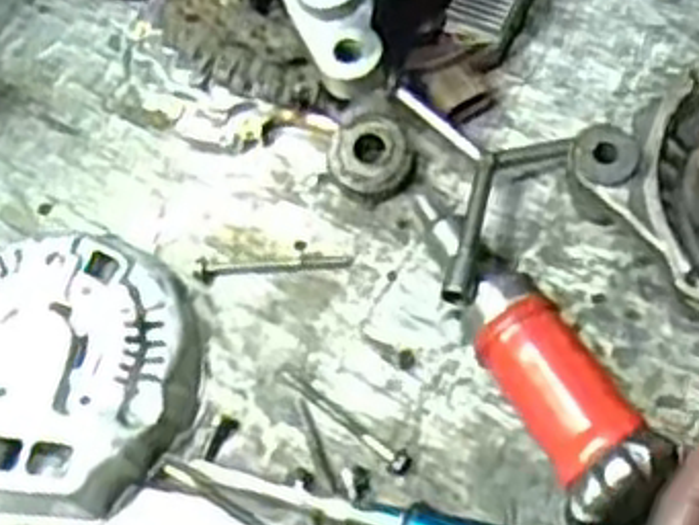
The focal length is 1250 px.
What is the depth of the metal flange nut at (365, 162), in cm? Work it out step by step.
Endpoints: (372, 110), (372, 204)
Actual size ~ 4.1 cm
Apparent size = 204 - 110 = 94 px
Distance from the camera = focal length * actual size / apparent size = 1250 * 4.1 / 94 = 54.5 cm
